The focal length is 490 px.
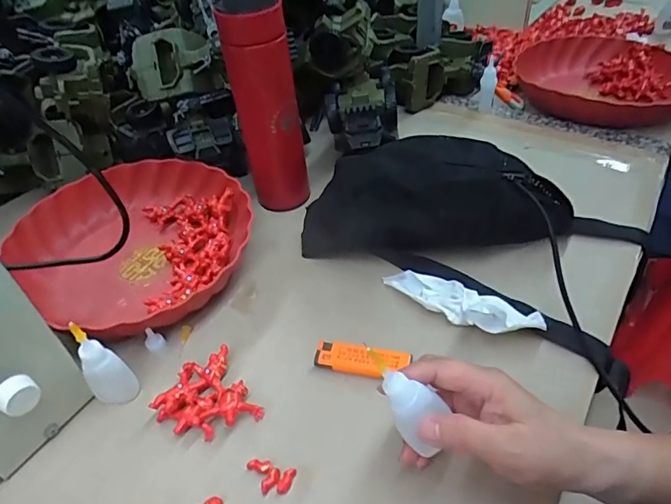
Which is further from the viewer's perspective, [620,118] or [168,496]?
[620,118]

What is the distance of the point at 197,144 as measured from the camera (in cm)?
58.5

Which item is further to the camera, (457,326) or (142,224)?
(142,224)

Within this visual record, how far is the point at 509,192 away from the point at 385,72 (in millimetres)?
280

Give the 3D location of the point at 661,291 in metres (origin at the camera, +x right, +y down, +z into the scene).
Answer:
(0.638, 0.077, 0.965)

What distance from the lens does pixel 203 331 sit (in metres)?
0.459

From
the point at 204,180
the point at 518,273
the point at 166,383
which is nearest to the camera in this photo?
the point at 166,383

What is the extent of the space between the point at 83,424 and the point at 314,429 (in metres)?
0.187

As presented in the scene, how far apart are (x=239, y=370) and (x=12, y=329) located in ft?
0.572

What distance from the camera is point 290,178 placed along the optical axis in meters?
0.576

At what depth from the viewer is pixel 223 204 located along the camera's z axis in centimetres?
54.8

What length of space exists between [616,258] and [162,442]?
1.509 feet

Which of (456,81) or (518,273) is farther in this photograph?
(456,81)

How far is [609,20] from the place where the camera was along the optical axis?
3.147ft

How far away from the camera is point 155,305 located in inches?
18.55

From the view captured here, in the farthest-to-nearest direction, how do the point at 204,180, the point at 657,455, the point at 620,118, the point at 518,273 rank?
1. the point at 620,118
2. the point at 204,180
3. the point at 518,273
4. the point at 657,455

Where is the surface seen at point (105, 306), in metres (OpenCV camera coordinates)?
(-0.227, 0.054, 0.487)

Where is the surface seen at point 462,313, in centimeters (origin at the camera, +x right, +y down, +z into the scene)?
(11.1, 5.4, 43.0)

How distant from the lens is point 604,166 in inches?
24.40

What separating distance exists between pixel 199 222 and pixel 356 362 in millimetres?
254

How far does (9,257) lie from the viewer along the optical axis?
0.496 m

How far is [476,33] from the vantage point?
966 mm

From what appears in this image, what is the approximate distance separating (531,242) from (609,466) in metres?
0.242
